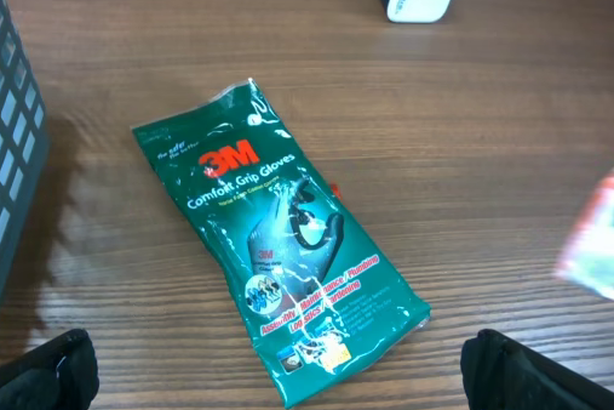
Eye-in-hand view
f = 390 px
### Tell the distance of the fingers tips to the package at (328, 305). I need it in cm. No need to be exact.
23

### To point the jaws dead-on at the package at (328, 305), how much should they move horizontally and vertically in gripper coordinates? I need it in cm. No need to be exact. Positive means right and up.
[4, -13]

